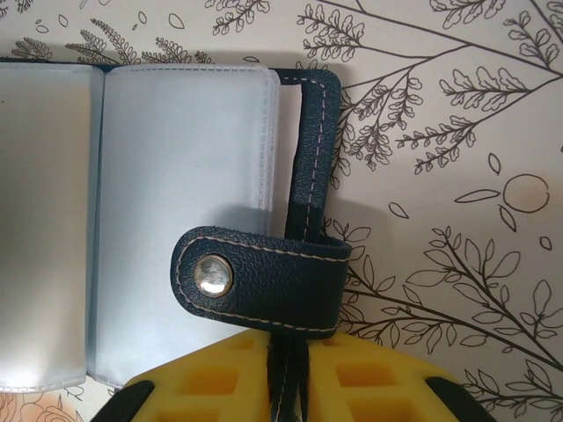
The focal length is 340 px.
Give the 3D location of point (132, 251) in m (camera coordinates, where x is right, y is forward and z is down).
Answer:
(-0.045, 0.100, 0.012)

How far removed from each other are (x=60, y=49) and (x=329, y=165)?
108mm

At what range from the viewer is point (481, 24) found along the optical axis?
0.258ft

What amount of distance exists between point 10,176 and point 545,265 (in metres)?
0.15

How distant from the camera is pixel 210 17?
0.10 meters

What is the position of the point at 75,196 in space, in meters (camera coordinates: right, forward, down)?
(-0.064, 0.104, -0.004)

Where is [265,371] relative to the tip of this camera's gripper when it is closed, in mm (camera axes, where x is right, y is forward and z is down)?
(-5, -25, -3)

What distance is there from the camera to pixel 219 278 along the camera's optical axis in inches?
3.09

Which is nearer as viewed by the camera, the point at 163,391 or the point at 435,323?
the point at 163,391

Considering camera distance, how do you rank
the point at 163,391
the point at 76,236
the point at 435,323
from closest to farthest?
the point at 163,391
the point at 435,323
the point at 76,236

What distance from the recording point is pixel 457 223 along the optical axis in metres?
0.08

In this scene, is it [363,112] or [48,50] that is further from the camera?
[48,50]

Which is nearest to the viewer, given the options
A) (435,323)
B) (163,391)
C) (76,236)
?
(163,391)

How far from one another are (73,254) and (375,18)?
0.361ft

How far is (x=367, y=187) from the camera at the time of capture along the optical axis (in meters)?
0.09

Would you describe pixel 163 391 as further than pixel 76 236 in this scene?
No

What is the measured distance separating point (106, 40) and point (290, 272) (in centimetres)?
10.1

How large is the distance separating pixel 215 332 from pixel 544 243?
0.08 metres

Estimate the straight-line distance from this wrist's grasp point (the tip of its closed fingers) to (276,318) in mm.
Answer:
19

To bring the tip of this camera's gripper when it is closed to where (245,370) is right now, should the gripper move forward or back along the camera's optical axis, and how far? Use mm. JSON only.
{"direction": "back", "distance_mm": 25}

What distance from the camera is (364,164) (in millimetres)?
88

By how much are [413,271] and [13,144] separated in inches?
4.85

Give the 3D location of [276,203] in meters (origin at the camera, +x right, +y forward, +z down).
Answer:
(-0.002, 0.090, -0.002)

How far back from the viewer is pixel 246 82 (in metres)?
0.09

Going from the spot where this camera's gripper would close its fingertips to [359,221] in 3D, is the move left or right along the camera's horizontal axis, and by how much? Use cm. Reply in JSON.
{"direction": "right", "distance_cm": 1.8}

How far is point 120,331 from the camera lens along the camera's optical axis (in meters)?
0.10

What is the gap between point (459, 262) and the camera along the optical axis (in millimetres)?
82
